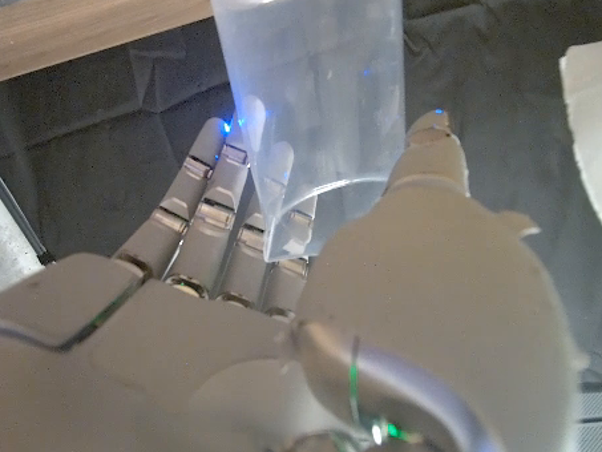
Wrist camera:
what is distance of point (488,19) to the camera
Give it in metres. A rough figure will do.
0.48 metres
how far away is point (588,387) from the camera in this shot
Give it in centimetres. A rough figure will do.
77 centimetres
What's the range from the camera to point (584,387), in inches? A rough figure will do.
30 inches
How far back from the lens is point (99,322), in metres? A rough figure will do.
0.06 metres
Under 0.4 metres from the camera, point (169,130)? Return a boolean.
false
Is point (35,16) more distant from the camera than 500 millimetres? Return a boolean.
false
